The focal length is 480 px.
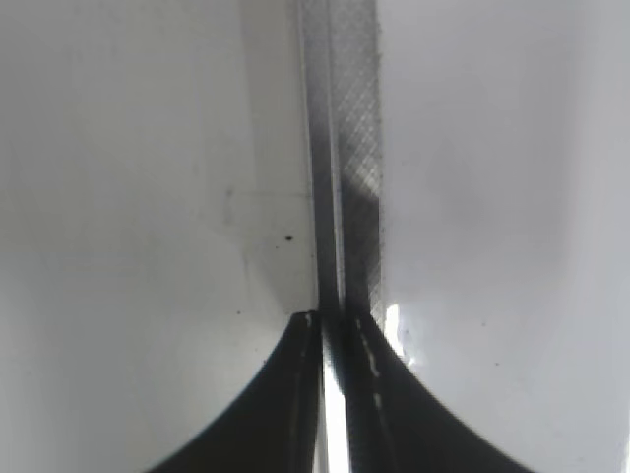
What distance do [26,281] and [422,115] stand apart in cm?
10.2

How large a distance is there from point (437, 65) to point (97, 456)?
13.2 centimetres

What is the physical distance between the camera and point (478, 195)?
0.115 meters

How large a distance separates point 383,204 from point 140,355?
7.2 cm

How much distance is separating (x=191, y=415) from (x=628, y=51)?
0.447 feet

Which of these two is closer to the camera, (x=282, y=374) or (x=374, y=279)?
(x=282, y=374)

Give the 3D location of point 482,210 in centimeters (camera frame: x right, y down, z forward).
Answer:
(4.0, -0.2, 11.6)

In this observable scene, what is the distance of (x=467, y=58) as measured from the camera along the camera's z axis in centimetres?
10.7

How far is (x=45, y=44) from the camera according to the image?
0.104 meters

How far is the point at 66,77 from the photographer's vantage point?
105mm

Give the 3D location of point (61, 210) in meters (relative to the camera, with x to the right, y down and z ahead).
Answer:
(-0.059, -0.002, 0.113)

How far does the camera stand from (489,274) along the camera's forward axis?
120 mm

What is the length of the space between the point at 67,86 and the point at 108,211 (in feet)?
0.094

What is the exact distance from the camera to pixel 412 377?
0.285 ft

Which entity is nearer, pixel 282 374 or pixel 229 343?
pixel 282 374

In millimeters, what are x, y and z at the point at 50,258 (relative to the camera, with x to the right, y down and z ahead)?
(-63, 9, 116)

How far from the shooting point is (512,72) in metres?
0.108

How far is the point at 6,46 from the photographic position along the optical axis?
10.4 centimetres

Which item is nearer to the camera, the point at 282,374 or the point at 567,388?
the point at 282,374

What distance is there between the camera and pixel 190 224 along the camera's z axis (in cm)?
11.5

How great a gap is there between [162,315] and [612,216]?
4.41 inches
